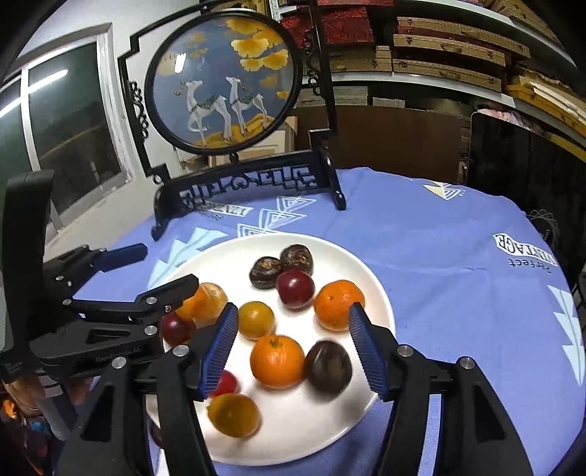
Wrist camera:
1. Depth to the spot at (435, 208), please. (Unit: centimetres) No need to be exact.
around 35 cm
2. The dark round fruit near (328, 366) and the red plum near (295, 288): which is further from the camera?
the red plum
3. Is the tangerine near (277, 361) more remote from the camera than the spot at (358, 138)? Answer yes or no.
no
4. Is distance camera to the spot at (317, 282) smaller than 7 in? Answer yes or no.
no
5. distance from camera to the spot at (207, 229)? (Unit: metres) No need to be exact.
around 0.39 m
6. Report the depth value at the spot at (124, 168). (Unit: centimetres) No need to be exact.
around 99 cm
